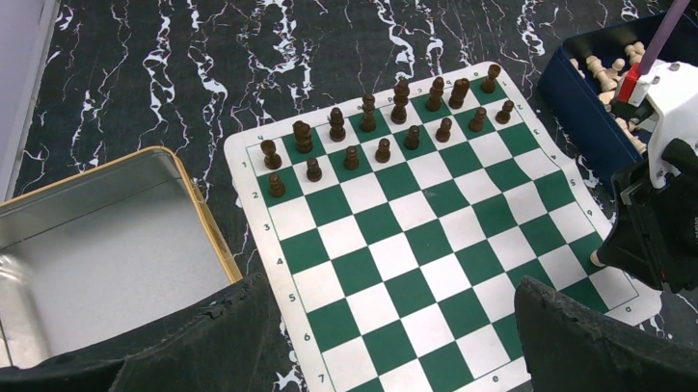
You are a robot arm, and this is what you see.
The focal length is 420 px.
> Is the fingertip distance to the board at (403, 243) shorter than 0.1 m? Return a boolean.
false
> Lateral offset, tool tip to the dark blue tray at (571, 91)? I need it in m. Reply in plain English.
The lateral shift required before the jaws line up with the dark blue tray is 0.189 m to the right.
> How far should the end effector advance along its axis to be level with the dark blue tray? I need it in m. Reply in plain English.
The approach depth from the fingertips to the dark blue tray is about 0.321 m.
